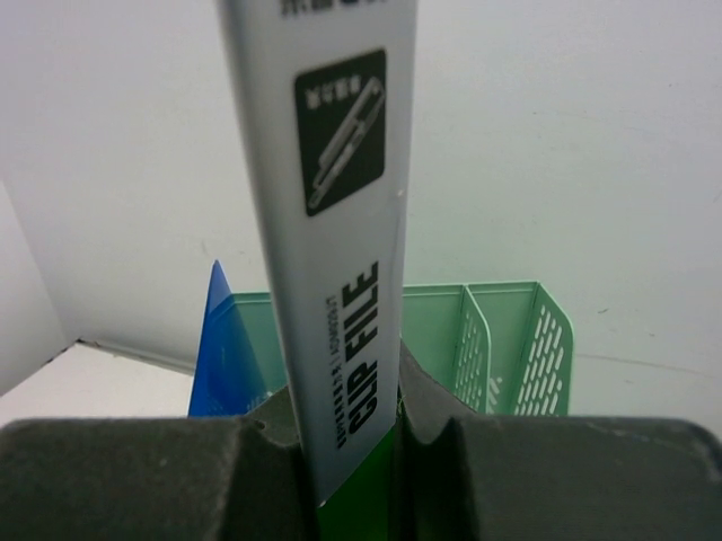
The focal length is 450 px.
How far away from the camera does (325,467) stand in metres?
0.077

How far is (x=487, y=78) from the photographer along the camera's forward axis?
1.511ft

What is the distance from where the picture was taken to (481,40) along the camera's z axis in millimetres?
447

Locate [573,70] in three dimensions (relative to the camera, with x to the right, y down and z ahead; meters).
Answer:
(0.205, -0.201, 0.435)

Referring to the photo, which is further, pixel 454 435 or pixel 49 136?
pixel 49 136

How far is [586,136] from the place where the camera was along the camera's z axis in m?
0.456

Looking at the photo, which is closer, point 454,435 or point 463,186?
point 454,435

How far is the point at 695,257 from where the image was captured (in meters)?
0.474

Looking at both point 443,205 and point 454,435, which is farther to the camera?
point 443,205

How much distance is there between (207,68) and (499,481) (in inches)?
24.04

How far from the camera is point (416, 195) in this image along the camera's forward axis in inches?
21.12

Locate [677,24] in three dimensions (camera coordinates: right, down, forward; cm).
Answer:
(28.1, -22.6, 39.7)

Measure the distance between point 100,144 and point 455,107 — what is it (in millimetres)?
511

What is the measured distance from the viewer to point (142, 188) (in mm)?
655

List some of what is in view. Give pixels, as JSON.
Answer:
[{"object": "rack", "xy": [496, 338]}]

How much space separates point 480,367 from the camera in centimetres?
44.4

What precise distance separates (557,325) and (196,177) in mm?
499

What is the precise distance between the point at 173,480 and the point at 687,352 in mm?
633
